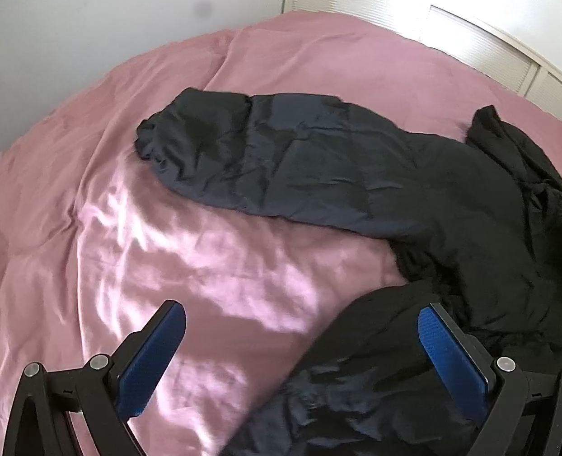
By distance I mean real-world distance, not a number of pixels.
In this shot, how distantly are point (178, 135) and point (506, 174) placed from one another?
482 mm

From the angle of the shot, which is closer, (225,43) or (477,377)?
(477,377)

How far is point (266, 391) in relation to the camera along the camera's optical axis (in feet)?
0.59

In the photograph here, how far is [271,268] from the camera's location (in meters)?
0.24

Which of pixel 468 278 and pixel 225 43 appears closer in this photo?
pixel 468 278

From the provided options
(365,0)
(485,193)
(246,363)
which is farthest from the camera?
(365,0)

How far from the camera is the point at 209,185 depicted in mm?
259

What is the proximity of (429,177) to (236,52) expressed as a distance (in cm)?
47.0

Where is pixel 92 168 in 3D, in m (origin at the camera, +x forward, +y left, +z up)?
(0.274, 0.228, 0.069)

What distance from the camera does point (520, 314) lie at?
0.645 feet

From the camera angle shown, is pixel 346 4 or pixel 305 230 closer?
pixel 305 230

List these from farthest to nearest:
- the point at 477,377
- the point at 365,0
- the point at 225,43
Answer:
the point at 365,0, the point at 225,43, the point at 477,377

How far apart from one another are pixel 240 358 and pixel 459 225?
0.854 feet

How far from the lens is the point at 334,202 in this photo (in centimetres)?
25.9

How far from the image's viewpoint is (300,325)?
215 mm

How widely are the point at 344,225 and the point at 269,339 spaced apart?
0.12 m

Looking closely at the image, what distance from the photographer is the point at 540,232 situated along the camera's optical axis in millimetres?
285

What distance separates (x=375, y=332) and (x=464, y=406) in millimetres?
116

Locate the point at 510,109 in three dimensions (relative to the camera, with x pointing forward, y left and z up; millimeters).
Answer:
(688, -829, 435)

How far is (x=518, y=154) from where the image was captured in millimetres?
359

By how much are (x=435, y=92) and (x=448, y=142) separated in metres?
0.36

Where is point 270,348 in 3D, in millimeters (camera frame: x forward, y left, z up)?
(202, 9, -93)

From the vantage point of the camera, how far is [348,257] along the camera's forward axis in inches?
10.11
